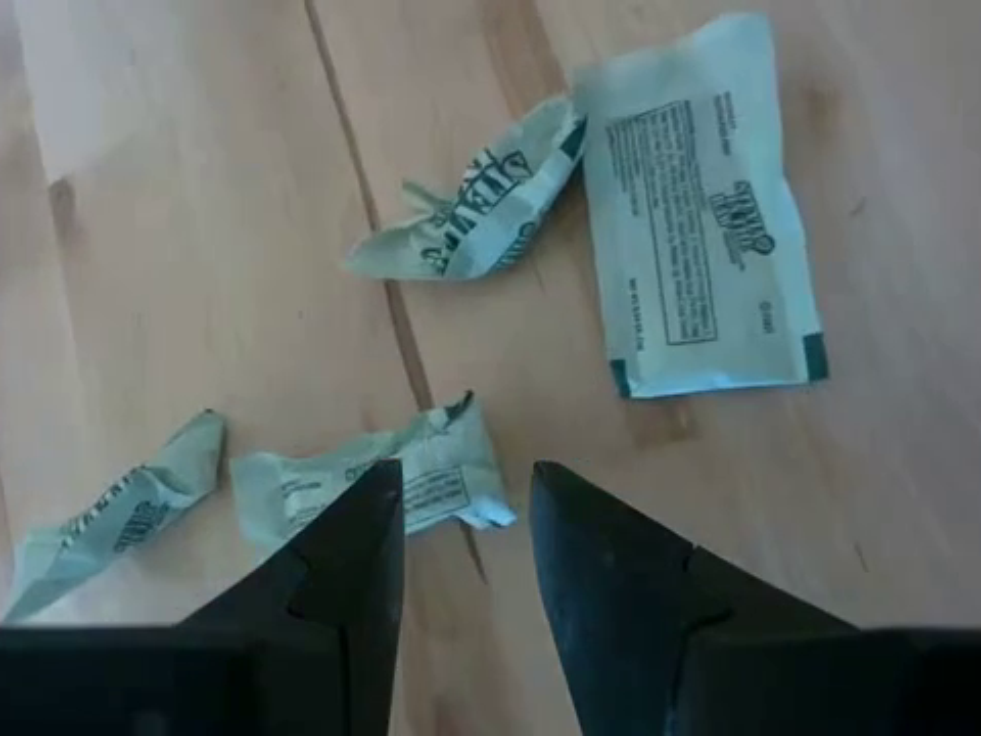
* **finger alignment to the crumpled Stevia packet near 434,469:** left by 0.6 cm and up by 0.1 cm
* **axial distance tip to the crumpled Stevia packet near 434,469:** 0.6 cm
